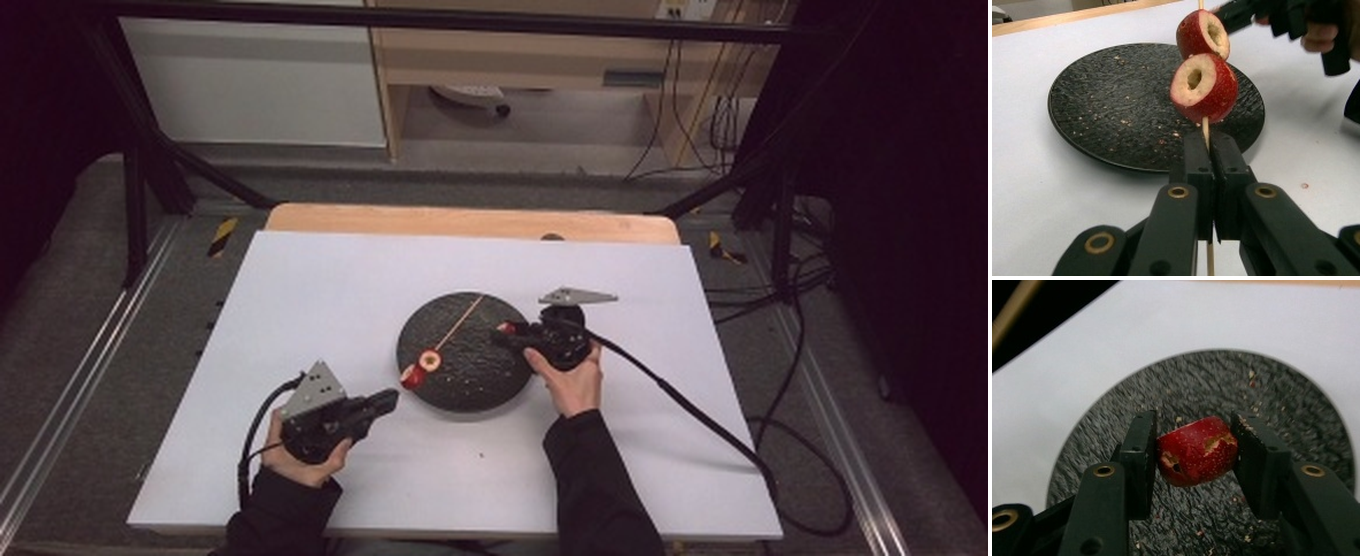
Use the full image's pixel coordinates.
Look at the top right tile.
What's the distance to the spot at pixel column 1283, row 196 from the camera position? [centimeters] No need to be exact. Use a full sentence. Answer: From the lens, the spot at pixel column 1283, row 196 is about 7cm away.
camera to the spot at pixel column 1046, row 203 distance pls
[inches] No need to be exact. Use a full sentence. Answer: In this image, the depth of the spot at pixel column 1046, row 203 is roughly 7in.
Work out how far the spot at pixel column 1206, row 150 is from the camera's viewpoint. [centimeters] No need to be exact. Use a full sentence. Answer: Looking through the camera, the spot at pixel column 1206, row 150 is about 9cm away.
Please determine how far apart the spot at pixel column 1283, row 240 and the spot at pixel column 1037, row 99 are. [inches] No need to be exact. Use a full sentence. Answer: The Euclidean distance from the spot at pixel column 1283, row 240 to the spot at pixel column 1037, row 99 measures 11in.
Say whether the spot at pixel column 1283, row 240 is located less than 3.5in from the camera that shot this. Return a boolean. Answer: True
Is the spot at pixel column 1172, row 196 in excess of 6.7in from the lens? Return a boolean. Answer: False
